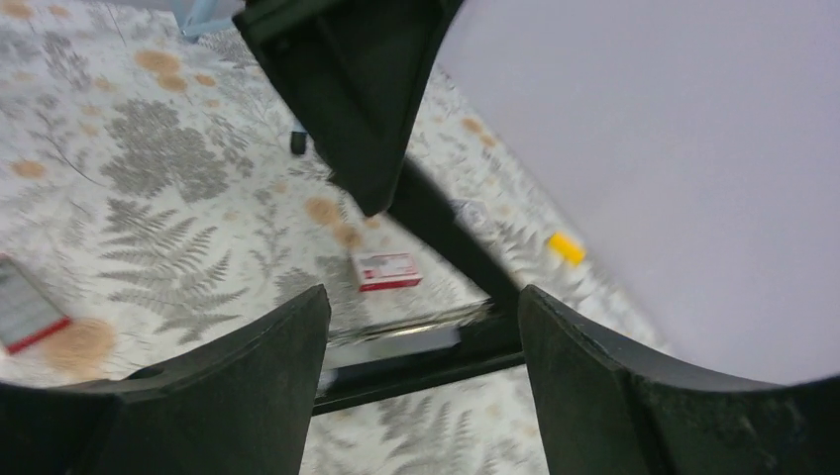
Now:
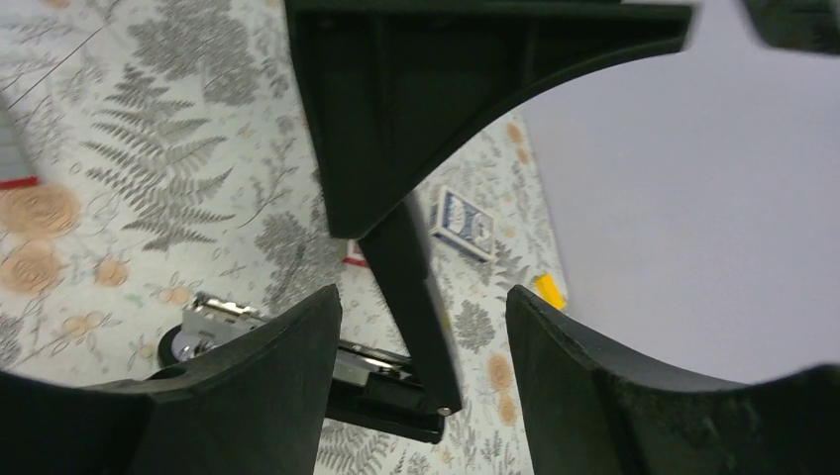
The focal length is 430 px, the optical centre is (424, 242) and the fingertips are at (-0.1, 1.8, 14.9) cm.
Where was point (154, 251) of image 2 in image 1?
[188, 343]
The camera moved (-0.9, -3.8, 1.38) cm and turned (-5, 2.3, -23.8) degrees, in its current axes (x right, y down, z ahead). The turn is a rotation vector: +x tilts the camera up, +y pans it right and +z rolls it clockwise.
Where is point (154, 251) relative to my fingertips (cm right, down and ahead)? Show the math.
Match in image 1: (188, 343)
Lens distortion: small
Without the rotation = (188, 343) rotated by (5, -2.3, 23.8) degrees = (154, 199)
Parallax in y = 199 - 251 = -52 px
Pixels from centre = 199 - 242 = -43 px
Depth = (focal length × move down - pixels from centre × move ahead) / parallax = (430 × (-3.8) - (-43) × 1.38) / (-52) = (-1634 - (-59.34)) / (-52) = -1574.66 / (-52) = 30.3 cm
Right of the camera ≈ -19.3 cm
Down from the camera ≈ 0.7 cm
Offset = (right, down, depth) - fingertips = (-19.3, 0.7, 30.3) - (-0.1, 1.8, 14.9) = (-19.2, -1.1, 15.4) cm
Is that point where the fingertips would close? no
